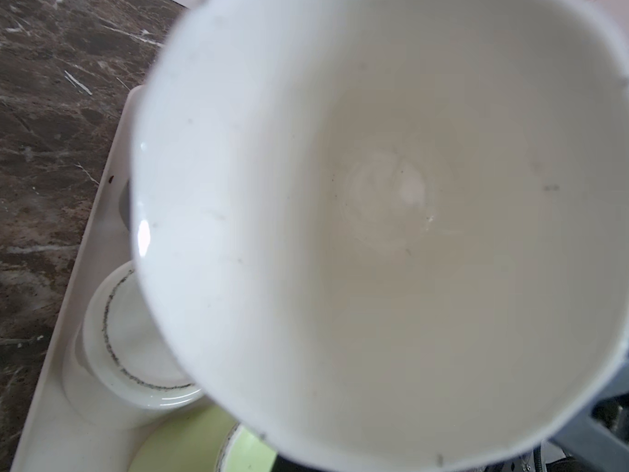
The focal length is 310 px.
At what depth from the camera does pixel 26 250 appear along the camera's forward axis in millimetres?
228

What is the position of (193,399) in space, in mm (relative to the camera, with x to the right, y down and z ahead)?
(-64, 82, 174)

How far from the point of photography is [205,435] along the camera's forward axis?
163 millimetres

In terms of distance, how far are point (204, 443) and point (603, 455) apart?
0.524ft

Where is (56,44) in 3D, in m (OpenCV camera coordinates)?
(-0.238, -0.167, 0.310)

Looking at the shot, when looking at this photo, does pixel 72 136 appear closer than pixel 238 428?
No

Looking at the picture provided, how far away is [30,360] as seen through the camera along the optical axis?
20.4 centimetres

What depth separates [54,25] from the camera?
318 millimetres

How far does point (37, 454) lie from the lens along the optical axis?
0.19m

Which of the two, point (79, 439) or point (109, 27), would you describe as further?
point (109, 27)

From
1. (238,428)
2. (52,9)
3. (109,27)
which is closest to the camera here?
(238,428)

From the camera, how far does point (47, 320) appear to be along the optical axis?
0.22m

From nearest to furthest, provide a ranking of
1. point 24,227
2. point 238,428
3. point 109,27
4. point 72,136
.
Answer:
1. point 238,428
2. point 24,227
3. point 72,136
4. point 109,27

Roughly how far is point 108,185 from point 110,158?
0.03 metres

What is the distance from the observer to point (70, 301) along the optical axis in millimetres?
229

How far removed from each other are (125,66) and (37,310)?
9.90 inches

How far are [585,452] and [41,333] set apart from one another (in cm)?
27.9

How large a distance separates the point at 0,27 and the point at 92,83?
68 millimetres

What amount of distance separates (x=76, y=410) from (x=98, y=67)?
0.29 m

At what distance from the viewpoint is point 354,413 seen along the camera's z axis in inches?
2.55

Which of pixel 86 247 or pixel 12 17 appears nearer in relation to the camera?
pixel 86 247

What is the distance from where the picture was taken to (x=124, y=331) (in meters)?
0.16

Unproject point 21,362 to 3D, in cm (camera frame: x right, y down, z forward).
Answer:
(-17.3, 7.0, 20.2)
